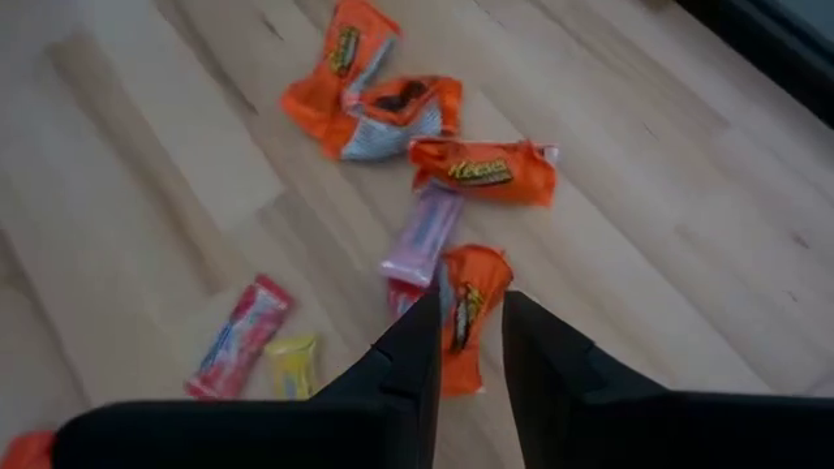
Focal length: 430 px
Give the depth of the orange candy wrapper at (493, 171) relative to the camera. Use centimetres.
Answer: 20.2 cm or so.
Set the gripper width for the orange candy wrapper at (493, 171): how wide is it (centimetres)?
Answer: My estimate is 2.8 cm.
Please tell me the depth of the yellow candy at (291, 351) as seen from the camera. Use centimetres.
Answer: It's about 19.3 cm away.
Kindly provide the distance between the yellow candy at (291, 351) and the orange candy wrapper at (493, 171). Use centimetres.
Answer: ~12.5 cm
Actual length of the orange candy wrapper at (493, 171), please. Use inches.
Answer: Roughly 2.8 in at its longest.
